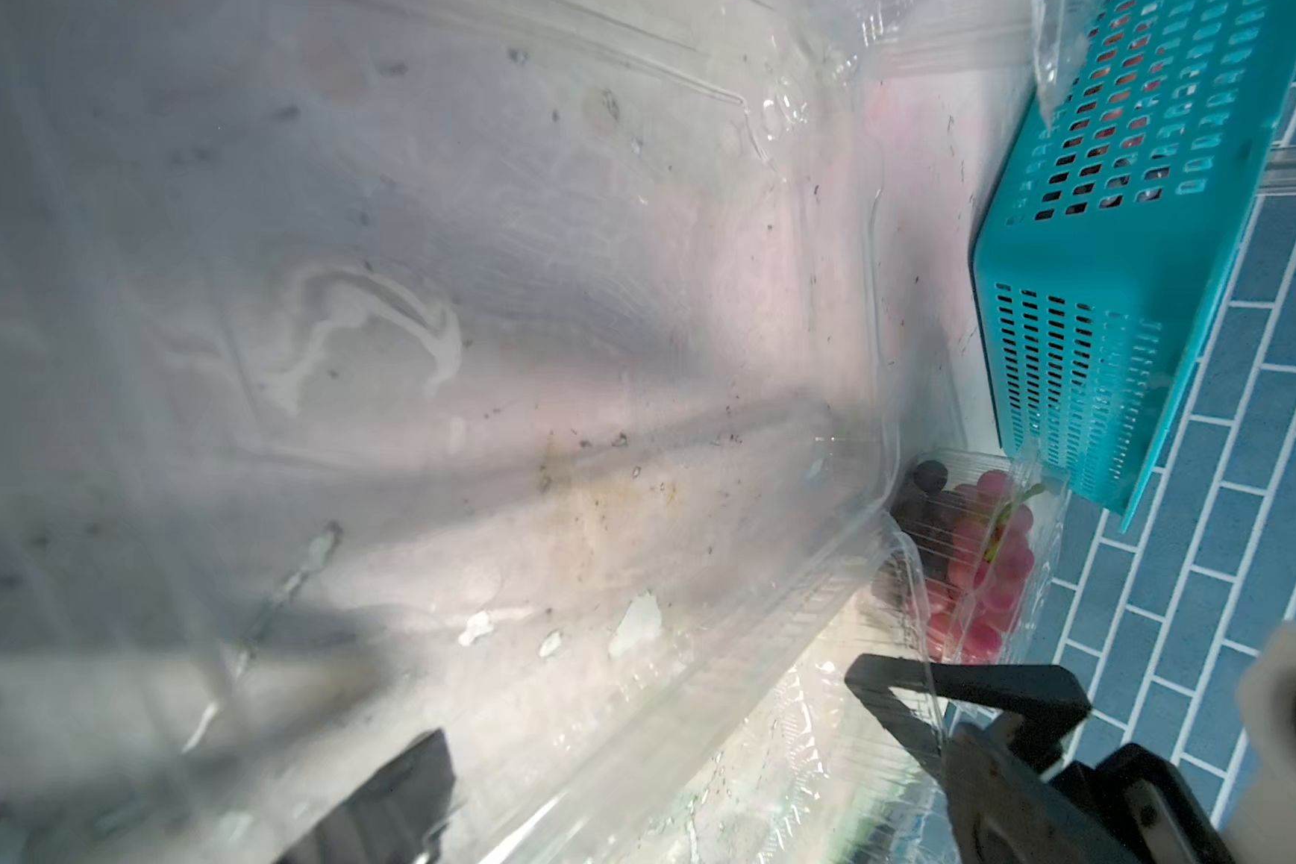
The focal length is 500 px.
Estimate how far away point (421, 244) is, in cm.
8.8
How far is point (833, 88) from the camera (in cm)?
15.8
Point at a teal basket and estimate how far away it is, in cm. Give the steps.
Position in the image: (1114, 221)
Edges: (1005, 167), (1234, 251)
Size in pixels = sqrt((1234 - 1005)**2 + (251 - 167)**2) = 244 px
True size ~ 11.9 cm
Distance = focal length * true size / size in pixels = 500 * 11.9 / 244 = 24.4 cm
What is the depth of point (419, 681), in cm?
10.7
